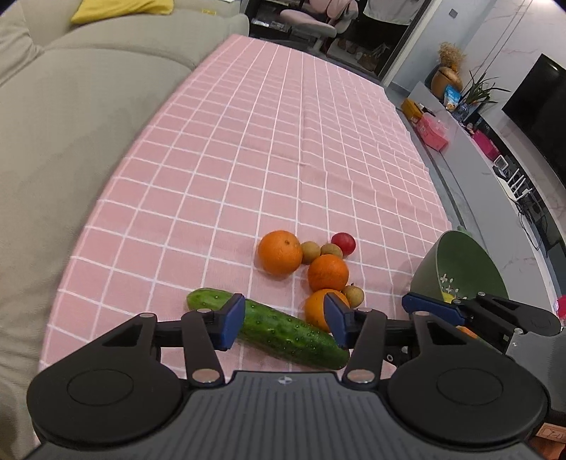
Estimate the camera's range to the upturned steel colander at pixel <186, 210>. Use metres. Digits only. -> can't see any upturned steel colander
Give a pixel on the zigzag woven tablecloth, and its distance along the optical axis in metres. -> can't see any zigzag woven tablecloth
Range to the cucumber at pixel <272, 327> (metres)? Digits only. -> 0.203
